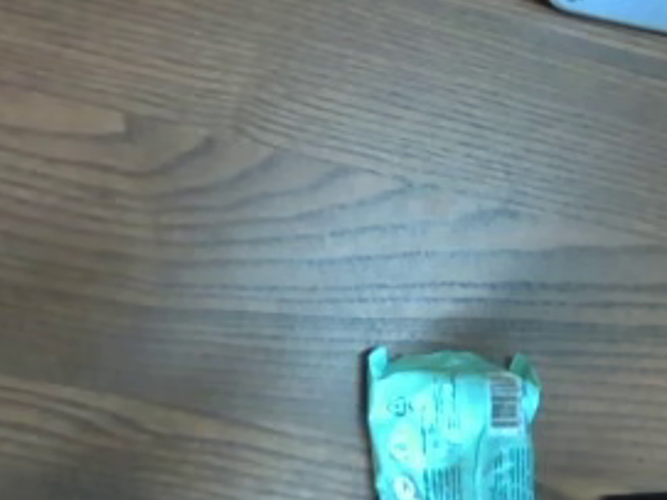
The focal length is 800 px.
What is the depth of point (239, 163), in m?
0.362
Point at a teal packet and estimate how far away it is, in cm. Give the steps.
Pixel: (454, 407)
Edges: (377, 490), (532, 490)
Apparent span = 532 - 377 = 155 px
True span ≈ 6.9 cm
Distance = focal length · true span / apparent span = 800 · 6.9 / 155 = 35.6 cm
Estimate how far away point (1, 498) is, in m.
0.339
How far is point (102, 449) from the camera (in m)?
0.347
